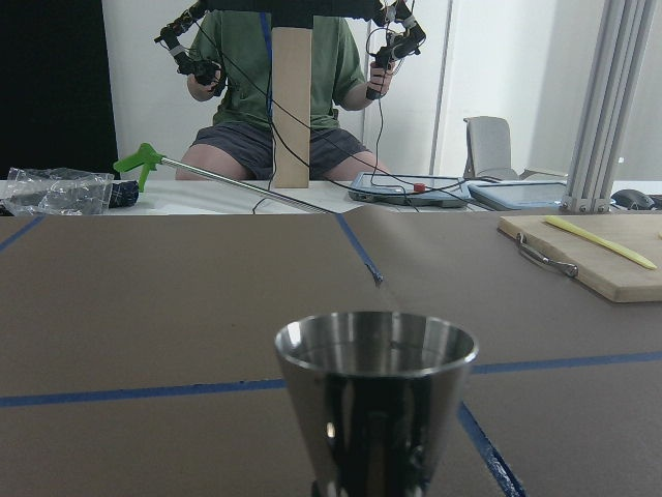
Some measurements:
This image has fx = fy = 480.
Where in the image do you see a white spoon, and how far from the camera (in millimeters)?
can't see any white spoon
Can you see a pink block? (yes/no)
no
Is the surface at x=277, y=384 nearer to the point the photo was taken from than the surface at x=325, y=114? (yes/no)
yes
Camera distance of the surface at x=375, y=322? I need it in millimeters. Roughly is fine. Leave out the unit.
198
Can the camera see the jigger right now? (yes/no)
yes
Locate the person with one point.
x=244, y=91
